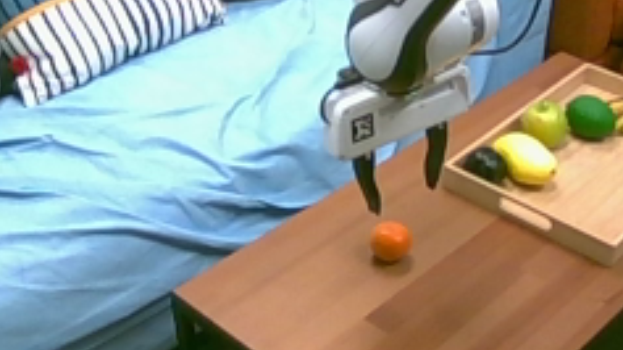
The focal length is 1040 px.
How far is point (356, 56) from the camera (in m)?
1.057
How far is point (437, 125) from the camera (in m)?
1.284
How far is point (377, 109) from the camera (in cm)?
121.3
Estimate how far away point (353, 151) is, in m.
1.214
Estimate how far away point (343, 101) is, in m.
1.184
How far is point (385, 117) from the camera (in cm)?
122.1
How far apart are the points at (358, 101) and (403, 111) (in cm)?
6.9
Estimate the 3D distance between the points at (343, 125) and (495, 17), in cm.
21.6
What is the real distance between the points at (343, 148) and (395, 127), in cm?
7.4
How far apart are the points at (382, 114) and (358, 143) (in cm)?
4.4
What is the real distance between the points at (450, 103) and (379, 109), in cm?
10.4
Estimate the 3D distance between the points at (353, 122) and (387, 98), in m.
0.051
